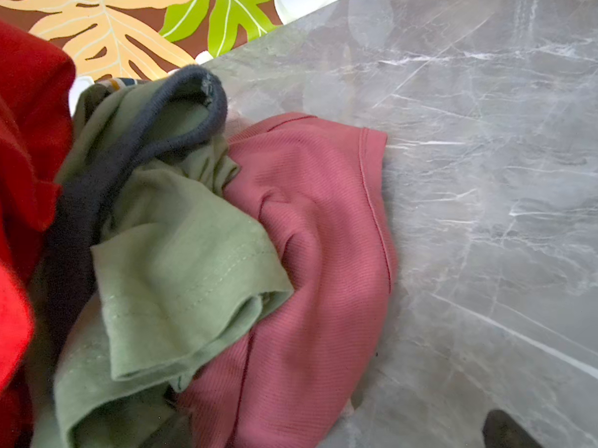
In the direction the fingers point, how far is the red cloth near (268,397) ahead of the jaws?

approximately 0.046 m

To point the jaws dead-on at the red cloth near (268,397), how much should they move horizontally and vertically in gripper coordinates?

left: 0.029 m / down: 0.043 m

